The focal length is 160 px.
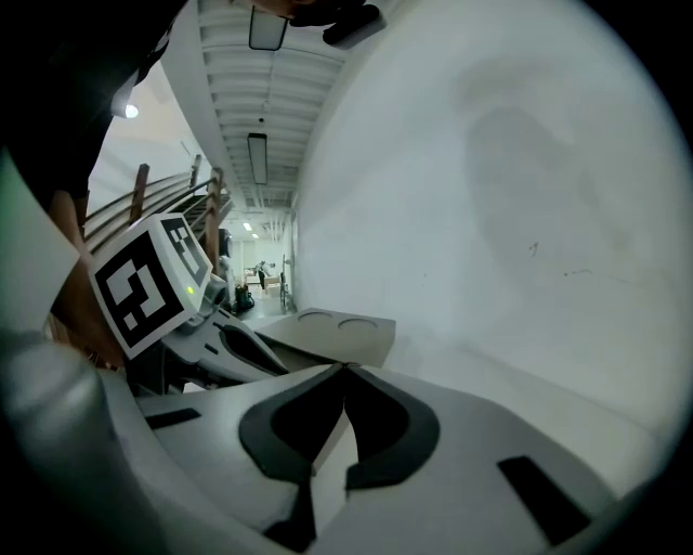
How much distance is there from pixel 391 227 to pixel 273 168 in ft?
11.795

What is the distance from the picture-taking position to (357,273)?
0.773m

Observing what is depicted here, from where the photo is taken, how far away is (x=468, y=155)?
0.263m

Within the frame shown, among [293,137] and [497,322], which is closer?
[497,322]

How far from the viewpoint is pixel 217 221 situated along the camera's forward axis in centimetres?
213.1

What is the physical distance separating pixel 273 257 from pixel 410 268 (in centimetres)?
429.6

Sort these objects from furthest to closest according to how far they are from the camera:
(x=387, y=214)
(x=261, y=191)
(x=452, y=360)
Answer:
(x=261, y=191) → (x=387, y=214) → (x=452, y=360)

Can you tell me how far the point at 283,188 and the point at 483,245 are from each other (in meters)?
4.293

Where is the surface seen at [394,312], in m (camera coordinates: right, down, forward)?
(0.150, 0.123, 0.521)

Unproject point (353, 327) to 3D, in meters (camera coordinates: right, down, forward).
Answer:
(0.008, 0.097, 0.294)

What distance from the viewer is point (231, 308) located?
254.6cm

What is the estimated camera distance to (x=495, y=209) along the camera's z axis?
23.5 centimetres

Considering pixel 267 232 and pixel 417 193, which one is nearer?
pixel 417 193

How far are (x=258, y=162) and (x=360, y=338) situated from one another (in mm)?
3019

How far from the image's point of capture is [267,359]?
0.154m

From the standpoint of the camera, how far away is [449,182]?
0.319 meters

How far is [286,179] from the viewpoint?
11.020 ft
